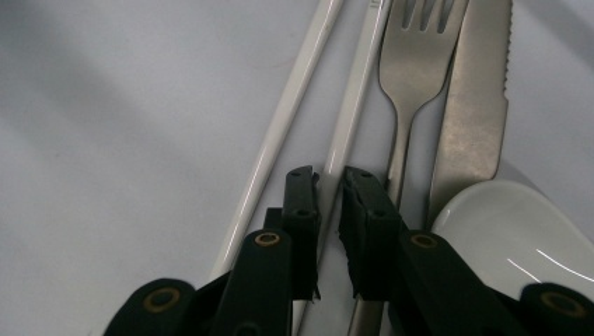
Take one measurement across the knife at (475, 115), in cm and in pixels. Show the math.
Physical size ~ 2.0 cm
Edge pixels: (445, 110), (504, 120)
Size in pixels = sqrt((504 - 445)**2 + (120 - 110)**2) = 60 px
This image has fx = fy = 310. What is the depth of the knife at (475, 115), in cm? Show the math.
Depth = focal length * physical size / size in pixels = 310 * 2.0 / 60 = 10.3 cm
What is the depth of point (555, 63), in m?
0.100
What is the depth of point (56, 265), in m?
0.122
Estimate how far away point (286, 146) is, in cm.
11.1
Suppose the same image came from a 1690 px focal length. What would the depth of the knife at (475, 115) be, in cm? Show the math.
Depth = focal length * physical size / size in pixels = 1690 * 2.0 / 60 = 56.3 cm
